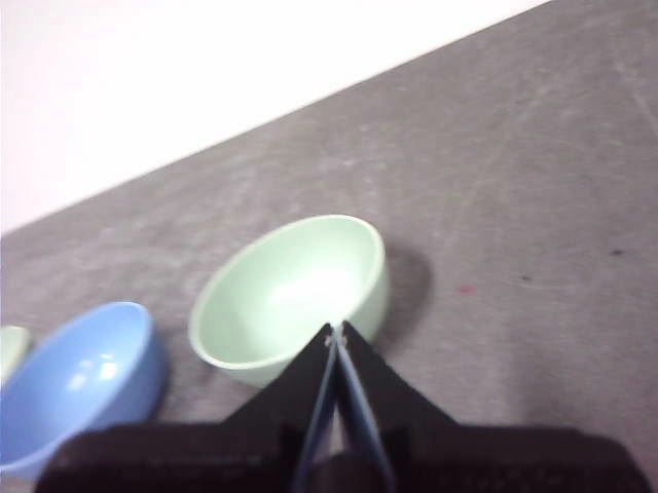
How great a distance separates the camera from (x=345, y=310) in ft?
1.086

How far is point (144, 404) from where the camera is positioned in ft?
1.041

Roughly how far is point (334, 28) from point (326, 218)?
443mm

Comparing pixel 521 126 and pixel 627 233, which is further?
pixel 521 126

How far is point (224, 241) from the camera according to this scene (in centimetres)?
50.8

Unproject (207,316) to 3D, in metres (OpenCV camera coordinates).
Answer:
(-0.090, 0.050, 0.322)

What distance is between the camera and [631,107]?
37.6cm

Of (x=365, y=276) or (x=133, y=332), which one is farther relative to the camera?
(x=133, y=332)

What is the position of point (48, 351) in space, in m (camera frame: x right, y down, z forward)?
(-0.236, 0.087, 0.381)

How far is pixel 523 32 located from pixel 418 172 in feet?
0.983

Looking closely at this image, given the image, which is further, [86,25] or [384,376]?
[86,25]

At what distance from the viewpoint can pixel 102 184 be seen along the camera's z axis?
0.860 m

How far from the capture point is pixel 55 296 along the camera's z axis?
592 millimetres

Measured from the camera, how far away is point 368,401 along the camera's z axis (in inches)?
3.43

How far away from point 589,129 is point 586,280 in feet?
0.550

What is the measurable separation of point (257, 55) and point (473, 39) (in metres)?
0.316

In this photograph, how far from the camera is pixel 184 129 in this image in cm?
78.6
